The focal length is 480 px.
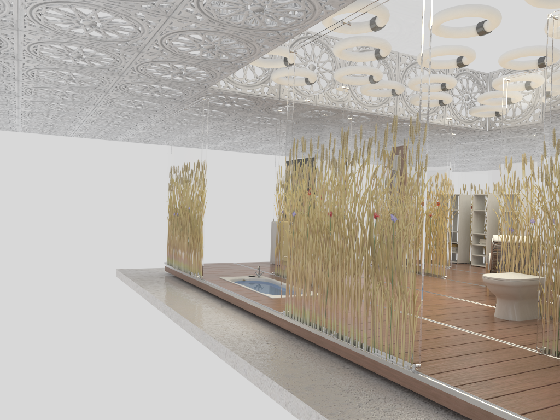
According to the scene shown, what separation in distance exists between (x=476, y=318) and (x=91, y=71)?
5.61 m

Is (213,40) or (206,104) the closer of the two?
(213,40)

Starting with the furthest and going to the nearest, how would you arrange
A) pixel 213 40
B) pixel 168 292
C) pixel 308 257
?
pixel 168 292 → pixel 213 40 → pixel 308 257

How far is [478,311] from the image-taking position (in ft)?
17.2

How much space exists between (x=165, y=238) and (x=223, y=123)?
9.95 ft

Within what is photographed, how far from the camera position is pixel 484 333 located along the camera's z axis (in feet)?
14.1

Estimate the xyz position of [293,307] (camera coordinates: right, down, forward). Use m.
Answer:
(0.13, 0.91, 4.53)

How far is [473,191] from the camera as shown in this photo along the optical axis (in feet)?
33.9

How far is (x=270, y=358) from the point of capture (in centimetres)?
392

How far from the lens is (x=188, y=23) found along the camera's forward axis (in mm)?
4658

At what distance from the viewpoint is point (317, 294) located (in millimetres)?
4179

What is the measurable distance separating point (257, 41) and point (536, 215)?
3.45m

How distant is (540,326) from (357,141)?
6.52 feet

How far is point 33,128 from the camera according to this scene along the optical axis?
11.8m

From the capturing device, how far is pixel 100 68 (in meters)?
6.29

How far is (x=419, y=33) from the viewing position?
3.18 meters

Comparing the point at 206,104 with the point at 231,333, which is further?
the point at 206,104

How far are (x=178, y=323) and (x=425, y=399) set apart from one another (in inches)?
122

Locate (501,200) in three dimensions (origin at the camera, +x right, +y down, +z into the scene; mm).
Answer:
(2498, -108, 5463)

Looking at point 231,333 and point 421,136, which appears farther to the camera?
point 231,333

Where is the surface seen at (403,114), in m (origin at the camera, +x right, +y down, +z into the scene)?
(0.84, -0.65, 3.29)

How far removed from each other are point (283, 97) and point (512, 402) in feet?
19.8

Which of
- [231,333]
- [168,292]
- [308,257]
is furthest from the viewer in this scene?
[168,292]
